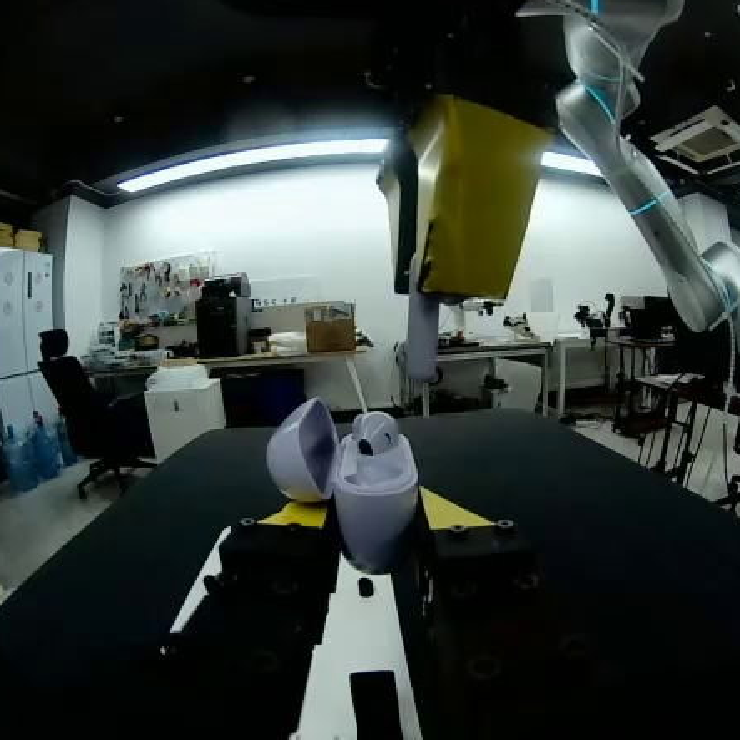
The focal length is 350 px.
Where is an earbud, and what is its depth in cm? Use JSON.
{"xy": [375, 430], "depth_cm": 10.8}
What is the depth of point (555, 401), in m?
3.045
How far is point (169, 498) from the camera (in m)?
0.367
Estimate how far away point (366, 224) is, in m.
2.983
